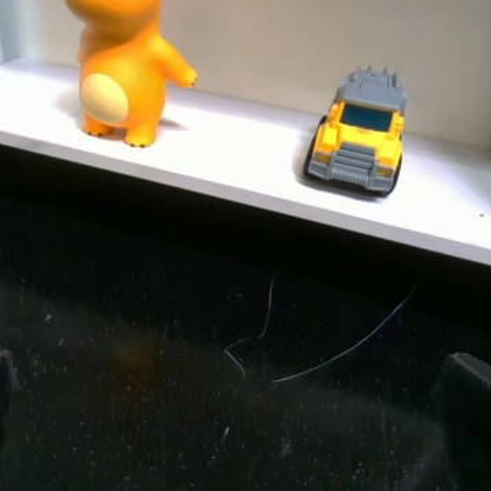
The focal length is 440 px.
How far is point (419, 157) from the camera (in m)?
0.382
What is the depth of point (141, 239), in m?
0.403
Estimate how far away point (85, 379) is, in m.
0.271
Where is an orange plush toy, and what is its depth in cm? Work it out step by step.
Location: (128, 59)
Endpoints: (81, 76), (188, 62)
Size in pixels = √((188 − 81)² + (76 − 62)²) = 108 px
Physical size ≈ 7.8 cm
Distance from the camera = focal length × physical size ÷ size in pixels = 440 × 7.8 ÷ 108 = 31.8 cm
